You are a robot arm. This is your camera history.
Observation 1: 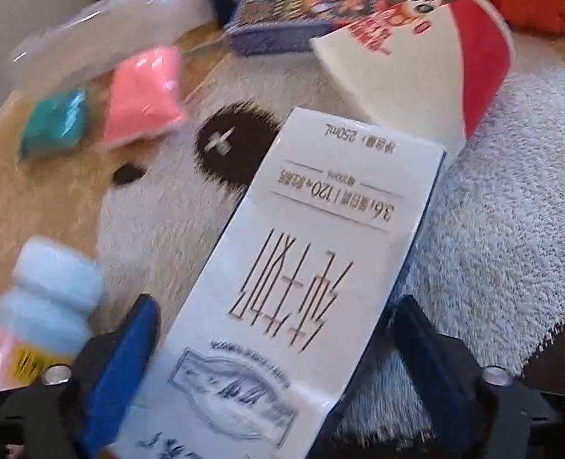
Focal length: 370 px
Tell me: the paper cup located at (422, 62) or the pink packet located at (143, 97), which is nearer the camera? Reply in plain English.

Of the paper cup located at (422, 62) and the pink packet located at (143, 97), the camera is closer to the paper cup.

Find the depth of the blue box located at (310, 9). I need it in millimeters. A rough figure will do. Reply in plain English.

The distance between the lens and the blue box located at (310, 9) is 178 millimetres.

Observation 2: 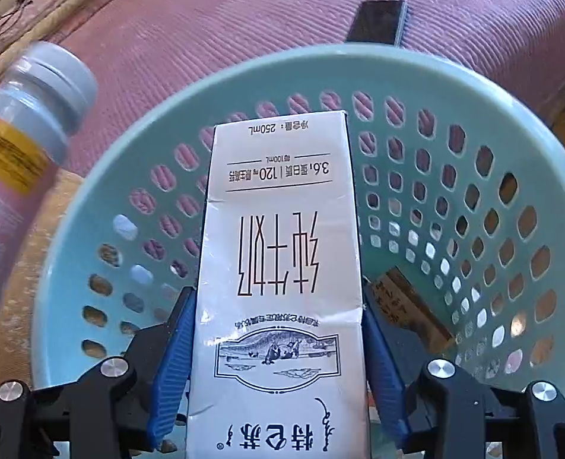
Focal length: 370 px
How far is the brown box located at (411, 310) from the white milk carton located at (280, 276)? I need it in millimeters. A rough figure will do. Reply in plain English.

The distance from the brown box located at (411, 310) to the white milk carton located at (280, 276) is 195 millimetres.

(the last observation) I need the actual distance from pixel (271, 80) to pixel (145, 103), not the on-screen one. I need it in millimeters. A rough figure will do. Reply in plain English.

The estimated distance from pixel (145, 103) to pixel (271, 80) is 444 millimetres.

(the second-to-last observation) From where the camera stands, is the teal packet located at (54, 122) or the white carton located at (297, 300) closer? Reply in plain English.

Comparing the teal packet located at (54, 122) with the white carton located at (297, 300), the nearer to the camera is the white carton.

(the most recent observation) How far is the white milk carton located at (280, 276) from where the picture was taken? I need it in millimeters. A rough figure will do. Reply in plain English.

The white milk carton located at (280, 276) appears at a camera distance of 116 millimetres.

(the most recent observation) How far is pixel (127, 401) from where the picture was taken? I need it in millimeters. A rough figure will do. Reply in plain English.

The distance between the camera and pixel (127, 401) comes out to 73 millimetres.

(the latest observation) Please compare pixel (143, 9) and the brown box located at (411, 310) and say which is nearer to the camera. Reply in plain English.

For pixel (143, 9) versus the brown box located at (411, 310), closer to the camera is the brown box located at (411, 310).

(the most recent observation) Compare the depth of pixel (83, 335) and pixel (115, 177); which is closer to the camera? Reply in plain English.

Of pixel (83, 335) and pixel (115, 177), the lower depth value goes to pixel (83, 335).

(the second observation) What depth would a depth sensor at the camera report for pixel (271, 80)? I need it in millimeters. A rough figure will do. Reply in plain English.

In camera coordinates, pixel (271, 80) has a depth of 210 millimetres.

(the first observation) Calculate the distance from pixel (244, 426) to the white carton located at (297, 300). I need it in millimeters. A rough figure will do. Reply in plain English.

A string stretched from pixel (244, 426) to the white carton located at (297, 300) would measure 37 millimetres.

